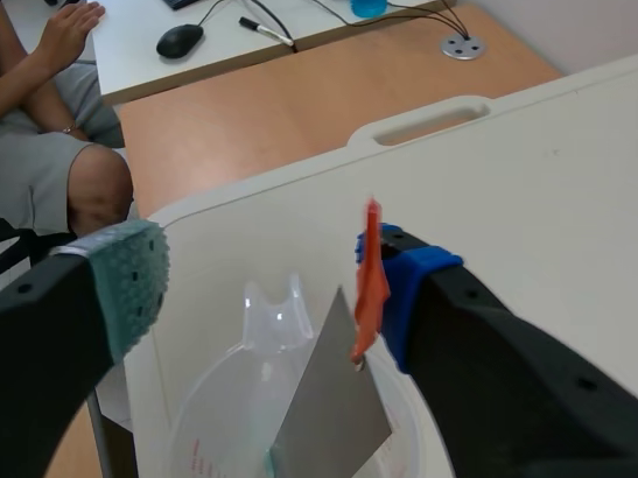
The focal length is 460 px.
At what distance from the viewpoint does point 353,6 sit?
2.729 ft

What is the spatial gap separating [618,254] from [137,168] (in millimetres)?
594

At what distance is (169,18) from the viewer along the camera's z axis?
86.7 cm

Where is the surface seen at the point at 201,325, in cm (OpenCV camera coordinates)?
(-7.4, 5.5, 28.8)

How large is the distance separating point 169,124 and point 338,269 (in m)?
0.52

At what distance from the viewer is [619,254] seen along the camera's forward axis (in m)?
0.30

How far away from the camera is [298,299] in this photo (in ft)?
0.96

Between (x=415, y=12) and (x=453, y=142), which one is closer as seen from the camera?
(x=453, y=142)

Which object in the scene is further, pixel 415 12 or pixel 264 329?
pixel 415 12

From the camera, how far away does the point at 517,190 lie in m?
0.33

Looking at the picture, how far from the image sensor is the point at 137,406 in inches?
10.51

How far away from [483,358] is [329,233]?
23.5cm

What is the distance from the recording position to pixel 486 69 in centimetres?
74.0

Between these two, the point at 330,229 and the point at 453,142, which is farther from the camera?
the point at 453,142

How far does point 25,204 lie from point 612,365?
924 mm

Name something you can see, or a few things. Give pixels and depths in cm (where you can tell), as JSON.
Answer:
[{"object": "person", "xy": [32, 127], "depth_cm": 90.7}, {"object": "clear beaker", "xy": [223, 443]}, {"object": "metal plate", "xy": [328, 420]}]

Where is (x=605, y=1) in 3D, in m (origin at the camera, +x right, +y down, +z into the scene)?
(0.394, -0.326, 0.622)

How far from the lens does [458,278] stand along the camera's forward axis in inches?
4.08
